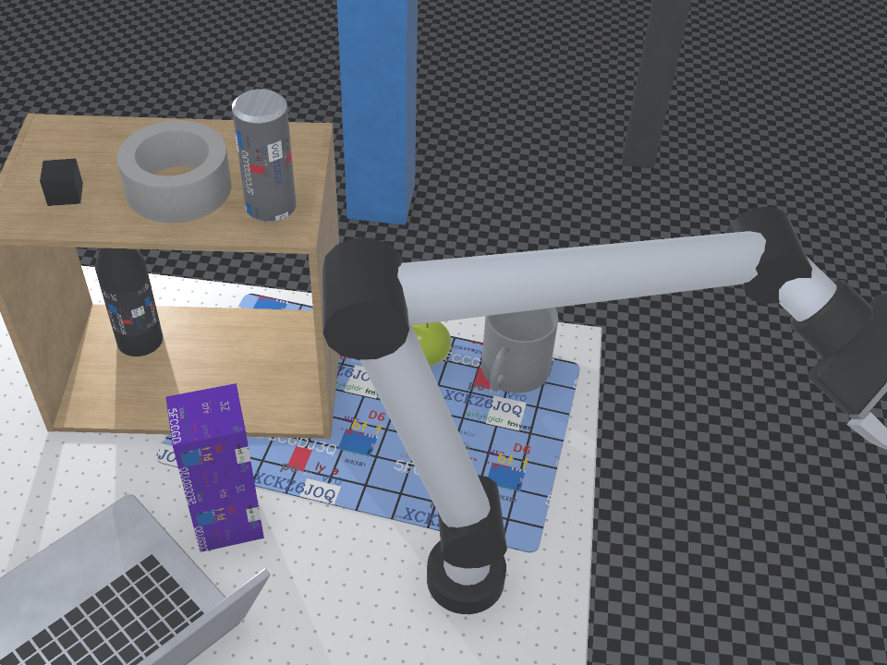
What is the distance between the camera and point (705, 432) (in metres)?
2.339

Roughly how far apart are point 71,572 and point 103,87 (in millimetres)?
2266

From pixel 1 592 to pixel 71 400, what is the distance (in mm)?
270

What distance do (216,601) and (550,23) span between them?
2690mm

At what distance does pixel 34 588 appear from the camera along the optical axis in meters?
1.167

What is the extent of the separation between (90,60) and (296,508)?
239.2 cm

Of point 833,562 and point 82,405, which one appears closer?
point 82,405

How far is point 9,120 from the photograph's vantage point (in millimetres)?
3015

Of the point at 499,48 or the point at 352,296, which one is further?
the point at 499,48

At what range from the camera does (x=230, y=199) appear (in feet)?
3.738

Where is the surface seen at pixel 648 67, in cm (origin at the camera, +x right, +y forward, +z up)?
(52.2, 272.6, 67.5)

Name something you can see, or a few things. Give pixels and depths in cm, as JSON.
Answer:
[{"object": "cube", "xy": [61, 182], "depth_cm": 110.3}, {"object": "mug", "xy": [518, 356], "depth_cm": 133.7}]

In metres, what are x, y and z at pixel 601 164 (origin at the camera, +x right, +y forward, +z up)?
(0.439, 2.963, 0.465)

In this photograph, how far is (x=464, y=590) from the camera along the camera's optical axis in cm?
115.6

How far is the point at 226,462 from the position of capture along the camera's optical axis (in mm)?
1111

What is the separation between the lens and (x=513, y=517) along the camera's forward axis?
125.9 centimetres

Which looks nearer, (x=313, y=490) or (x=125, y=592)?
(x=125, y=592)

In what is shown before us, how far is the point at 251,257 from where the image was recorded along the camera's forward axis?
2669 mm
